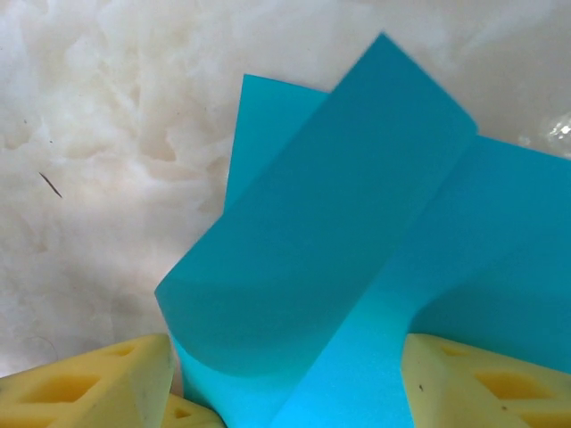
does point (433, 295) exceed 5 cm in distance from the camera yes
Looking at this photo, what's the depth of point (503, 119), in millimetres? Somewhere near 73 mm.
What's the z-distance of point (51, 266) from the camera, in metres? Its depth is about 0.152 m.
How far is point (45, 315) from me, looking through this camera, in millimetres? Maybe 165 mm.
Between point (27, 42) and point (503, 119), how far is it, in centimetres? They're about 14.8 cm apart.
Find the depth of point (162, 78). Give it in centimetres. It's roughly 10.2 cm from the lens.
